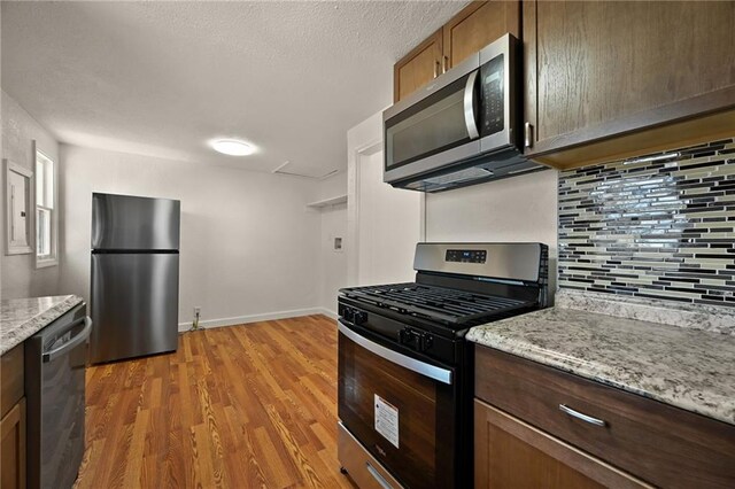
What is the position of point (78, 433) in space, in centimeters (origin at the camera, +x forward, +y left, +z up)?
(144, 136, -89)

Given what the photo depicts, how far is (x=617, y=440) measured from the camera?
2.10ft

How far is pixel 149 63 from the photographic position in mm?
1791

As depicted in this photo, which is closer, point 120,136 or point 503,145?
point 503,145

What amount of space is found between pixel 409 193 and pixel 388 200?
24 cm

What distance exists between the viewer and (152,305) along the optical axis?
322 centimetres

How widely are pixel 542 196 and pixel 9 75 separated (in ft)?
10.5

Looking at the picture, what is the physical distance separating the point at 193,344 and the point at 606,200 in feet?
13.1

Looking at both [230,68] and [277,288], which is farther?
[277,288]

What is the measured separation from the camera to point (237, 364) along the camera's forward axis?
9.73 feet

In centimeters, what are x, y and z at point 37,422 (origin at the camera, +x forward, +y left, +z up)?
(103, 112, -60)

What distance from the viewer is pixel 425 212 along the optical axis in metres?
1.89

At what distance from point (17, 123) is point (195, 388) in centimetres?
247

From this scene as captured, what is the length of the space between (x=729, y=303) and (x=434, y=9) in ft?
5.00

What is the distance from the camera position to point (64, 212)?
332 cm

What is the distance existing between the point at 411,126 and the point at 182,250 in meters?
3.71

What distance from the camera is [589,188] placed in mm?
1204

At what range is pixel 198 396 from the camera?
2348mm

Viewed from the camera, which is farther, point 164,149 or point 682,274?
point 164,149

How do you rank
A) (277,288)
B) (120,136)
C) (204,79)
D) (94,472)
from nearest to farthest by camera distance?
(94,472)
(204,79)
(120,136)
(277,288)

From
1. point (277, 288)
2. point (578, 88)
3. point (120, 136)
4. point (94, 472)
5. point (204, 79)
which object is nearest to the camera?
point (578, 88)

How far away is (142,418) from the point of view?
2.04m

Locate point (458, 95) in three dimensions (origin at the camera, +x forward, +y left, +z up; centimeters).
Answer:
(123, -37, 60)
